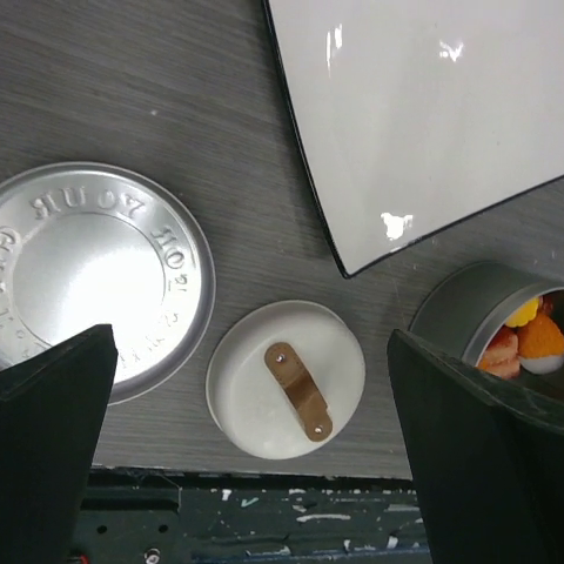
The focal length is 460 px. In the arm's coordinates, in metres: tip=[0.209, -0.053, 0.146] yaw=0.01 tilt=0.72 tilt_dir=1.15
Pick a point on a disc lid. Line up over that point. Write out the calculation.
Disc lid: at (75, 276)
Spot straight below the gripper: (175, 263)
Offset right in the image ≈ -0.055 m
Offset up in the image ≈ -0.004 m
Image right, in the arm's axes = (cos(yaw), sin(yaw)) = (cos(0.01), sin(0.01)) = (1.000, 0.010)
Image up, in the arm's axes = (-sin(yaw), cos(yaw)) = (-0.010, 1.000)
Move = offset right * image right + offset up * image up = -0.055 * (1.000, 0.010) + (-0.004) * (-0.010, 1.000) = (-0.055, -0.005) m
Target = tip + move = (0.209, -0.053) + (-0.055, -0.005) = (0.154, -0.058) m
Distance to move = sqrt((-0.055)^2 + (-0.005)^2) = 0.055 m
Lined up to begin with (within 0.02 m)? 0.055 >= 0.02, so no
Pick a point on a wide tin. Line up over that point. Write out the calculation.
Wide tin: at (462, 308)
Spot straight below the gripper: (175, 263)
Offset right in the image ≈ 0.189 m
Offset up in the image ≈ -0.036 m
Image right, in the arm's axes = (cos(yaw), sin(yaw)) = (cos(0.01), sin(0.01)) = (1.000, 0.010)
Image up, in the arm's axes = (-sin(yaw), cos(yaw)) = (-0.010, 1.000)
Move = offset right * image right + offset up * image up = 0.189 * (1.000, 0.010) + (-0.036) * (-0.010, 1.000) = (0.189, -0.034) m
Target = tip + move = (0.209, -0.053) + (0.189, -0.034) = (0.398, -0.087) m
Distance to move = sqrt(0.189^2 + (-0.034)^2) = 0.192 m
Lined up to begin with (within 0.02 m)? 0.192 >= 0.02, so no
